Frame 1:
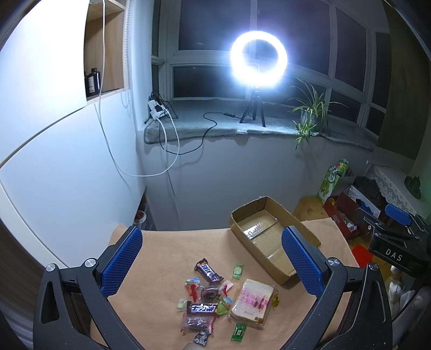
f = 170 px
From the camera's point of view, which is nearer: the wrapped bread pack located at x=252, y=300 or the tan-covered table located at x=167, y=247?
wrapped bread pack

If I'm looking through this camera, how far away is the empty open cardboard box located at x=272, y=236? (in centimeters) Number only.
47.5

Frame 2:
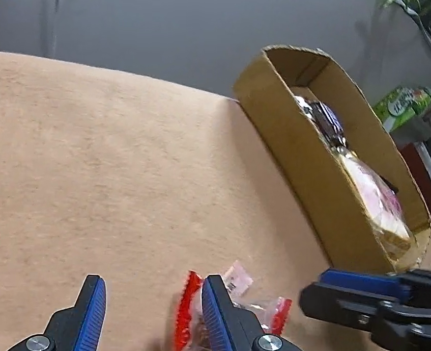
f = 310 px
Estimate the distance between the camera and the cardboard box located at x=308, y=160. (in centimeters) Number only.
27.2

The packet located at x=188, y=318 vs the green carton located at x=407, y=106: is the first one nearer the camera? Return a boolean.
True

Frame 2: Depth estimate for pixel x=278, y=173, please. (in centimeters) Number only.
30.2

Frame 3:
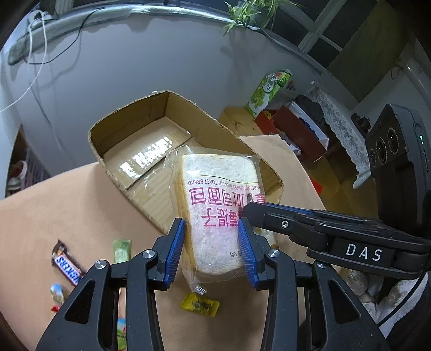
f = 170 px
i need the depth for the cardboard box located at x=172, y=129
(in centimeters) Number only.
28.8

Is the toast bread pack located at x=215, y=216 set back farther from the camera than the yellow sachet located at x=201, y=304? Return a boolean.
False

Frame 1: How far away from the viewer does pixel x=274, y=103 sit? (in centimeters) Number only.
137.0

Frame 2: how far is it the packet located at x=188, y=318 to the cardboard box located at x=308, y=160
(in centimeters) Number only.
17.2

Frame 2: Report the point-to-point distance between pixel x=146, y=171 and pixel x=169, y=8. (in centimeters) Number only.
52.0

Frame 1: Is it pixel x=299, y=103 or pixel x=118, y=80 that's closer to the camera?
pixel x=118, y=80

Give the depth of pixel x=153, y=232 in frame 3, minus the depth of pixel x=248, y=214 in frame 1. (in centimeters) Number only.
-33.4

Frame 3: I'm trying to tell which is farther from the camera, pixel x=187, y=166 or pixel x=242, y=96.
pixel x=242, y=96

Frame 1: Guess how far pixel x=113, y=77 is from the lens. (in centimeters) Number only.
49.8

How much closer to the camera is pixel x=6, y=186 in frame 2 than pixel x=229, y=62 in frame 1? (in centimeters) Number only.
97.3

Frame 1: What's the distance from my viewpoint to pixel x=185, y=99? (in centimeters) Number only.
131.1

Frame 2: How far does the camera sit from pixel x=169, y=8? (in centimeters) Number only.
60.3

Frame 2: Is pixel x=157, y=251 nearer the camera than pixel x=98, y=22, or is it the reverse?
pixel x=157, y=251

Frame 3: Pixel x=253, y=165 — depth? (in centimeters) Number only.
16.2

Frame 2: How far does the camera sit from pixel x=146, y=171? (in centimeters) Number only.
22.6

